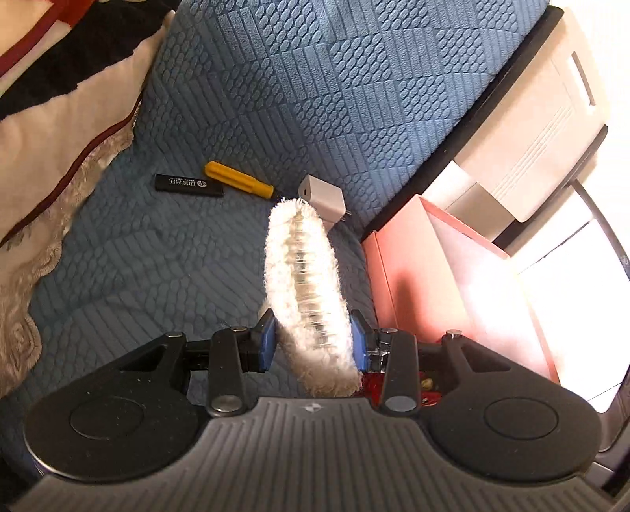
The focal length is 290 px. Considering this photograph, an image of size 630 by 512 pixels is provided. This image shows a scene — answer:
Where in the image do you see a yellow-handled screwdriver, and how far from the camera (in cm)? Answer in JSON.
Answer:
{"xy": [238, 179], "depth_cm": 34.8}

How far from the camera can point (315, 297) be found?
0.435ft

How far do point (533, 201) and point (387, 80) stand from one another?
40.1 centimetres

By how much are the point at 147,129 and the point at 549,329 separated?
0.826 metres

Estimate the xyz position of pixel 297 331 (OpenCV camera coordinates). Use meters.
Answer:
(-0.008, 0.036, 0.124)

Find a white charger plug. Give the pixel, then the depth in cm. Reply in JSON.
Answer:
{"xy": [321, 195], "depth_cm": 36.1}

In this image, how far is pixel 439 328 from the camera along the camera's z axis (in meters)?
0.279

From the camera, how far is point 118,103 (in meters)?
0.210

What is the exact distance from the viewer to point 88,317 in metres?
0.172

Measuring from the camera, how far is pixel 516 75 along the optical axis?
26.6 cm

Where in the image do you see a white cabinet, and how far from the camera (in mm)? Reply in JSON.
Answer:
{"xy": [532, 130], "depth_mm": 342}

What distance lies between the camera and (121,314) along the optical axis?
0.632 feet

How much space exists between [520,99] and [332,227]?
33.9cm

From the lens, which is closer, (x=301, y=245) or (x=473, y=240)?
(x=301, y=245)

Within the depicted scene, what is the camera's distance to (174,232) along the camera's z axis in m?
0.271

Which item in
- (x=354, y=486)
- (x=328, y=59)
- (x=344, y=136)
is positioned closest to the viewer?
(x=354, y=486)

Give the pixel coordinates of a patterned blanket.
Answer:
(59,118)

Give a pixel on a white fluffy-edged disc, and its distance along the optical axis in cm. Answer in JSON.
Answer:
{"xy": [303, 284], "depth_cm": 13.5}

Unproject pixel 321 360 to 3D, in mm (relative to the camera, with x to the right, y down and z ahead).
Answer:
(2, 47, 118)

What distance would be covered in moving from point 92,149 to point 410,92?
346 mm

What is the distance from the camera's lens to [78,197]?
205mm

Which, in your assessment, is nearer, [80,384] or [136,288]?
[80,384]
